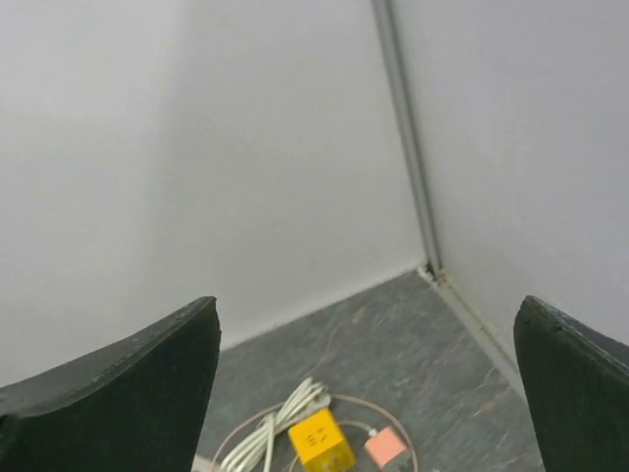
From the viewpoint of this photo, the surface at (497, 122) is 0.53 meters away.
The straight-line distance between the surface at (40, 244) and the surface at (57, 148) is 0.15 meters.
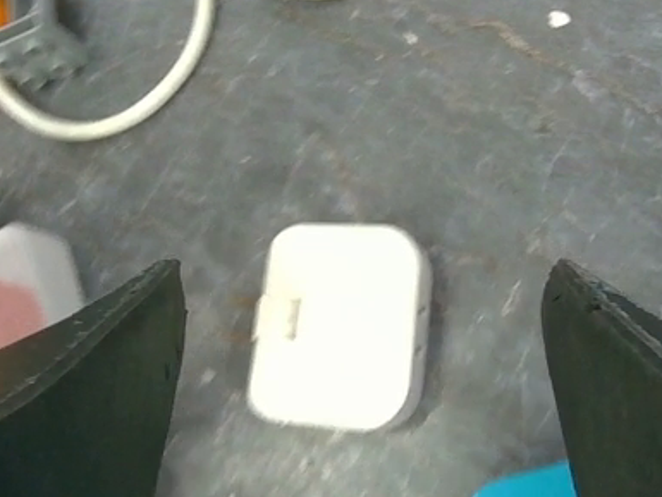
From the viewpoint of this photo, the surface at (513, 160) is 0.25 meters away.
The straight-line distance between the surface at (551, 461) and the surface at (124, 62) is 0.24 meters.
